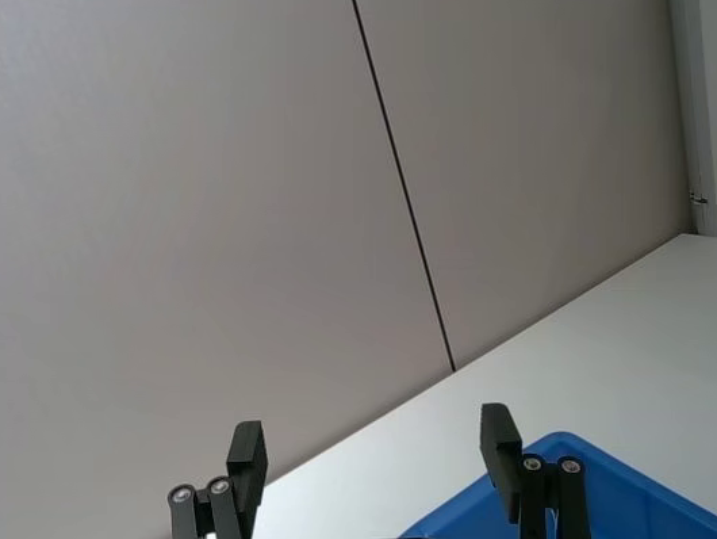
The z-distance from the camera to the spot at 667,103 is seventy-one centimetres.
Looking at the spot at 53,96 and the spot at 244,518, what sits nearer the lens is the spot at 244,518.
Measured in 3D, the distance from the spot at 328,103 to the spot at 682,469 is forty-two centimetres.
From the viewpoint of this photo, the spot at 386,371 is fifty-eight centimetres away.
